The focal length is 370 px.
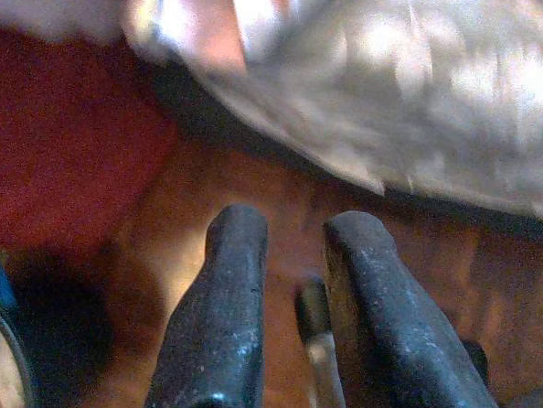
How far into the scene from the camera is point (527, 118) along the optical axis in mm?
311

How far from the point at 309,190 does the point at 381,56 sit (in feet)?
1.297

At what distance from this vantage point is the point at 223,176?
0.682 meters

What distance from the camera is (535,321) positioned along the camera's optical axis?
69.6cm

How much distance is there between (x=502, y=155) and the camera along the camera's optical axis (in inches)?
13.99

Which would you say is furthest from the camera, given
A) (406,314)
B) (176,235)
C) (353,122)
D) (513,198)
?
(176,235)

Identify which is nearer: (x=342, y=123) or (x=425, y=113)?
(x=425, y=113)

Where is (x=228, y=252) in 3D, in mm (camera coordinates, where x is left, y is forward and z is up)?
(9, 75, -10)

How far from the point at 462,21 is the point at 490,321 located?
599mm

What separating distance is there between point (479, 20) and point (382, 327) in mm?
311

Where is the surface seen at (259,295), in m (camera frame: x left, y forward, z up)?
(0.002, 0.067, -0.017)

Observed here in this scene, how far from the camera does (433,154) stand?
15.41 inches

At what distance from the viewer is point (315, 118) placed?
15.33 inches

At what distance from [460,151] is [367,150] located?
0.320ft

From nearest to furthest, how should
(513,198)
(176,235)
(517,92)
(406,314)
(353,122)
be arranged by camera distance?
1. (406,314)
2. (517,92)
3. (353,122)
4. (513,198)
5. (176,235)

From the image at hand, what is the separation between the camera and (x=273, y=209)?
2.233 feet

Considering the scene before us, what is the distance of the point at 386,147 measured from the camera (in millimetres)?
409

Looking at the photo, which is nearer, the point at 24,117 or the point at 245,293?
the point at 245,293

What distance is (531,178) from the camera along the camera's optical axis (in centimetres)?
38.2

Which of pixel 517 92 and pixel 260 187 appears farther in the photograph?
pixel 260 187

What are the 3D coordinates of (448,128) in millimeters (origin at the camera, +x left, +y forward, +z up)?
(-163, 342, 70)

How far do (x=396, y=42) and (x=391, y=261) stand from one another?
271 millimetres

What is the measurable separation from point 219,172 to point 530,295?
63.1 centimetres
